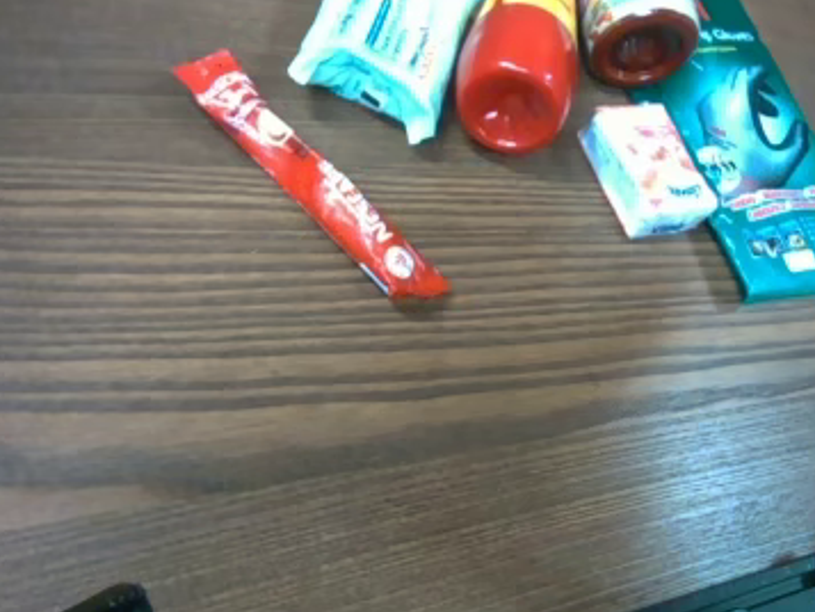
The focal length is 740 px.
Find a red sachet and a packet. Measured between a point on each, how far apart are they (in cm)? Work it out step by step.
Red sachet: pixel (320, 188), depth ≈ 33.0 cm
Packet: pixel (382, 42), depth ≈ 35.4 cm
Difference across the image ≈ 7.9 cm
Depth difference = 35.4 - 33.0 = 2.4 cm
Straight-line distance = √(difference across the image² + depth difference²) = √(7.9² + 2.4²) = 8.3 cm
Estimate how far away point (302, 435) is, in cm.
30.0
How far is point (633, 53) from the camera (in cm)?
43.4
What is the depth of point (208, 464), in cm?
28.2
